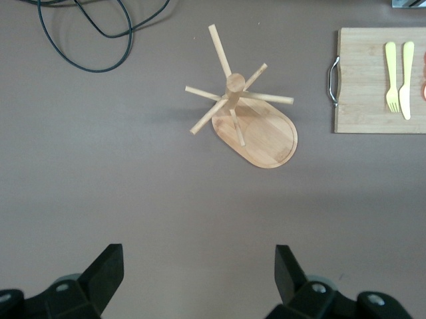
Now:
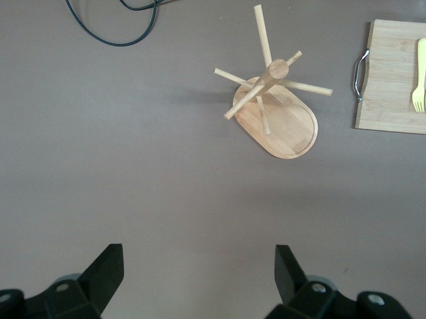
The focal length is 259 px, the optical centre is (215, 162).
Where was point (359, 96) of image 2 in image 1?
[335, 102]
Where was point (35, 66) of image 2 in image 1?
[21, 98]
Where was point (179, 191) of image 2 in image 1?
[166, 208]
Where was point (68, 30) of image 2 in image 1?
[50, 61]
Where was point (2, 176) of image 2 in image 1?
out of view
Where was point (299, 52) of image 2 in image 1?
[265, 65]
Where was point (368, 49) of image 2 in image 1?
[338, 56]
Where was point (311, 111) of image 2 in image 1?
[289, 119]
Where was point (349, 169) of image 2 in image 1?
[333, 173]
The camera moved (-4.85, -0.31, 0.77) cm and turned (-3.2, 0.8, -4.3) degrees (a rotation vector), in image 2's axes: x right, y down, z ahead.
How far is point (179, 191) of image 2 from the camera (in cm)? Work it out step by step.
Match in image 1: (166, 208)
Lens distortion: small
With the camera's turn undone = (166, 208) rotated by (3.2, -0.8, 4.3) degrees = (160, 189)
Parallax in x = 160 − 179 = -19 px
Pixels from centre = 160 − 215 = -55 px
Depth = (focal length × move right − pixels from centre × move ahead) / parallax = (259 × (-4.85) − (-55) × 0.77) / (-19) = (-1256.15 − (-42.35)) / (-19) = -1213.8 / (-19) = 63.9 cm
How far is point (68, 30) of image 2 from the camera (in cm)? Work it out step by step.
Match in image 1: (50, 61)
Lens distortion: small
With the camera's turn undone = (50, 61) rotated by (3.2, -0.8, 4.3) degrees = (49, 30)
Parallax in x = 49 − 68 = -19 px
Pixels from centre = 49 − 215 = -166 px
Depth = (focal length × move right − pixels from centre × move ahead) / parallax = (259 × (-4.85) − (-166) × 0.77) / (-19) = (-1256.15 − (-127.82)) / (-19) = -1128.33 / (-19) = 59.4 cm
